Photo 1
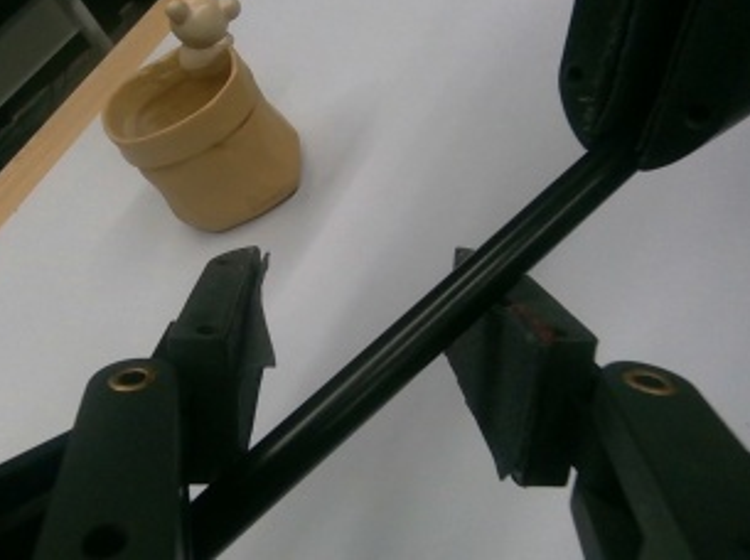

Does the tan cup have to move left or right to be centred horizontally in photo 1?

right

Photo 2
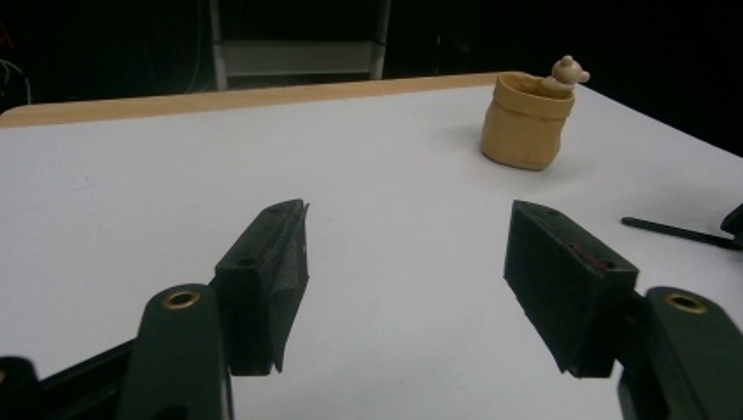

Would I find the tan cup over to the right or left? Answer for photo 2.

right

